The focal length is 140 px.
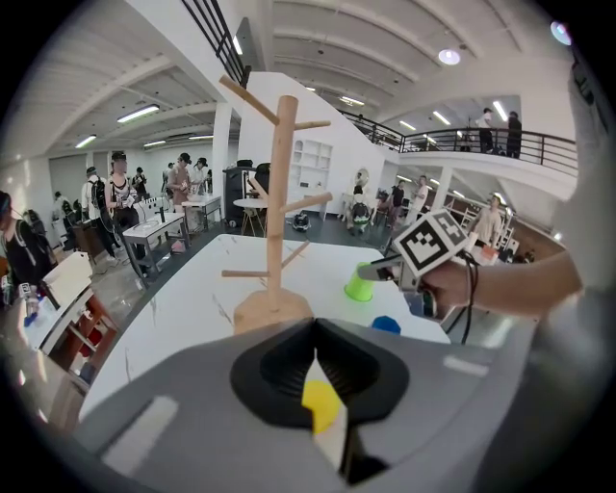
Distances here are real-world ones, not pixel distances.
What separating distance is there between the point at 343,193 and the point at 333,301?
3.93m

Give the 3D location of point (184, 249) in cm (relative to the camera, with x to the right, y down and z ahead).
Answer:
(-178.6, 5.9, 164.9)

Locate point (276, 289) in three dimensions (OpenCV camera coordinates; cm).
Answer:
(-5.4, 6.7, 21.4)

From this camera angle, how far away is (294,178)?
337.5 centimetres

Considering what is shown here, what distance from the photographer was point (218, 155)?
7.211ft

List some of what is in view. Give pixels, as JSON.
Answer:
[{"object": "table", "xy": [152, 228]}]

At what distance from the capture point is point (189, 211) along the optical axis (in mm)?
2127

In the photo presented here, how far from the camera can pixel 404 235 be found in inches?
7.46

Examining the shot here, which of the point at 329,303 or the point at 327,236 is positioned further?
the point at 327,236

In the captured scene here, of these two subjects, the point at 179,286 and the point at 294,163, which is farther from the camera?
the point at 294,163

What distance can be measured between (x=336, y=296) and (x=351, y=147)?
4124mm

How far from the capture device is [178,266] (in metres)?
1.40

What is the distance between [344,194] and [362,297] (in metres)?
3.85

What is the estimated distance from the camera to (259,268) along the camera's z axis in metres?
0.40

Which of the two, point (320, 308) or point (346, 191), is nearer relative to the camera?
point (320, 308)

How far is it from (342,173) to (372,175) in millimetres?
969

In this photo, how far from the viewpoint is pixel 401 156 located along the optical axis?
4.67 metres

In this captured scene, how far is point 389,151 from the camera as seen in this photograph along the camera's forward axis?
4.59m
